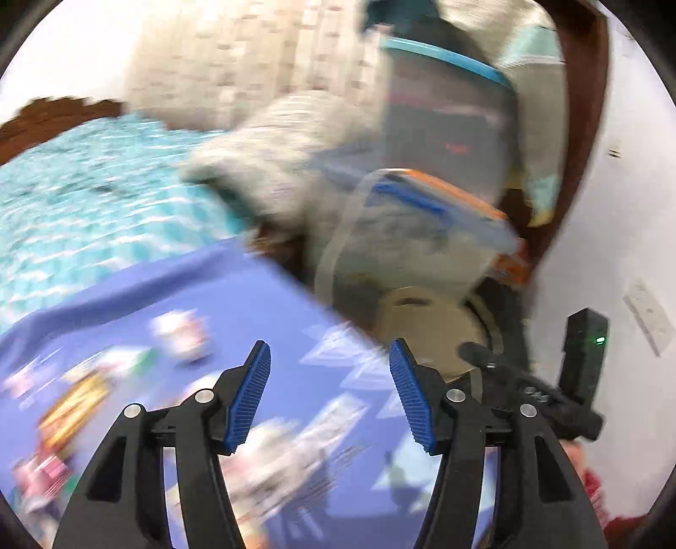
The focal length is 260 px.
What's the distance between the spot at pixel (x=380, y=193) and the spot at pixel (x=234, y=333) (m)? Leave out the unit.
0.338

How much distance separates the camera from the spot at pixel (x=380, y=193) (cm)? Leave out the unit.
44.2

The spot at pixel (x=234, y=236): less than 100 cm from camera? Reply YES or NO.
YES.

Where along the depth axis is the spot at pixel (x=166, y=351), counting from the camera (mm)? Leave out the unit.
286

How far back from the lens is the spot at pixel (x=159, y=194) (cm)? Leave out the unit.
56.9

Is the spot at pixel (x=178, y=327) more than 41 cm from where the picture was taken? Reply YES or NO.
NO.

